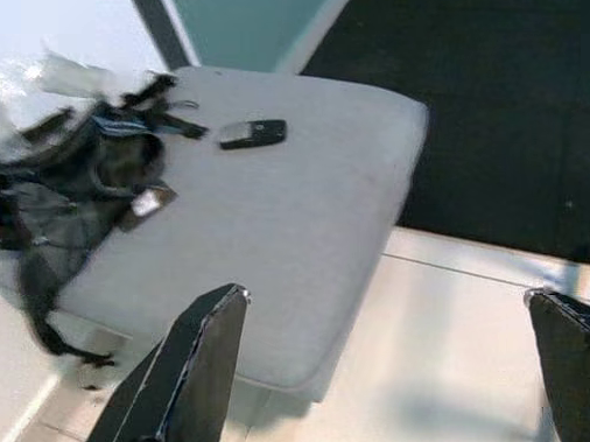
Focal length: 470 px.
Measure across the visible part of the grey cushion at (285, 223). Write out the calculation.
Physical span: about 32.1 cm
Edge pixels: (164, 175), (376, 260)
Span in pixels = sqrt((376 - 164)^2 + (260 - 175)^2) = 228 px
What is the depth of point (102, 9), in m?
0.71
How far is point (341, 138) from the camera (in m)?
0.68
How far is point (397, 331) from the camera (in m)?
0.84
